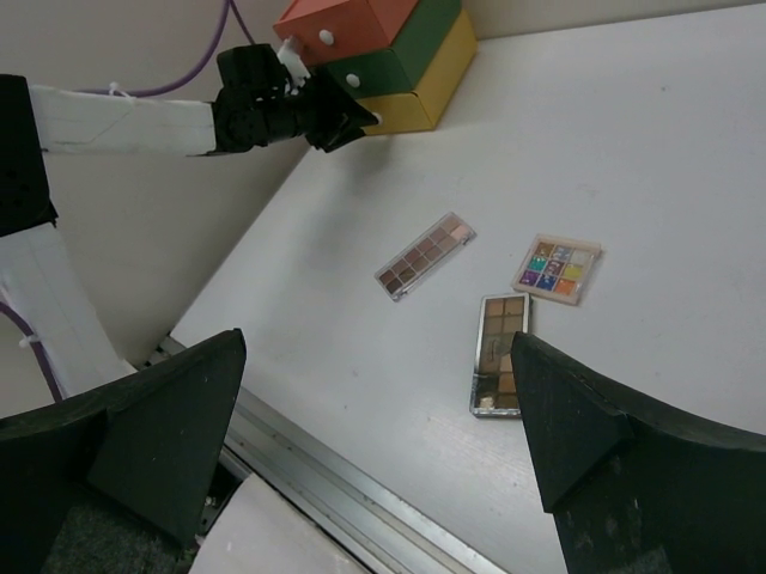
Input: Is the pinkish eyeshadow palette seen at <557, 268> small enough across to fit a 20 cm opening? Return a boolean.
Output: True
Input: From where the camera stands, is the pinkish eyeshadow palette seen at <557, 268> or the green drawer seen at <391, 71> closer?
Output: The pinkish eyeshadow palette
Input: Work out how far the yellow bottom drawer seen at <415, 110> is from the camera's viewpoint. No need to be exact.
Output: 71 cm
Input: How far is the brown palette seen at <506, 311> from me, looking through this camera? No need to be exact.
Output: 48 cm
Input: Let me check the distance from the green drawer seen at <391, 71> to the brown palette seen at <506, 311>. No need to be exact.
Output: 40 cm
